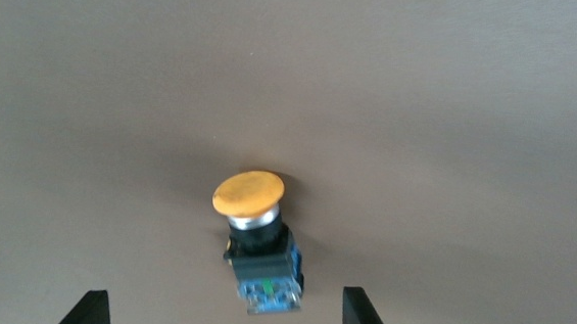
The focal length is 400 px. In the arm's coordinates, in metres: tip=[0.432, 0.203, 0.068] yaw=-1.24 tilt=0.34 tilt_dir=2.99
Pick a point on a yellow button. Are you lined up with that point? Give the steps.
Yellow button: at (248, 193)
Going straight down, the gripper lands at: (249, 228)
Offset right in the image ≈ -0.001 m
Offset up in the image ≈ 0.017 m
Image right, in the arm's axes = (cos(yaw), sin(yaw)) = (cos(-1.24), sin(-1.24)) = (0.325, -0.946)
Image up, in the arm's axes = (-sin(yaw), cos(yaw)) = (0.946, 0.325)
Move = offset right × image right + offset up × image up = -0.001 × (0.325, -0.946) + 0.017 × (0.946, 0.325) = (0.016, 0.006) m
Goal = tip + move = (0.432, 0.203) + (0.016, 0.006) = (0.448, 0.209) m
Length of the move = √(0.016² + 0.006²) = 0.017 m
Lined up (within 0.02 m)? 0.017 < 0.02, so yes
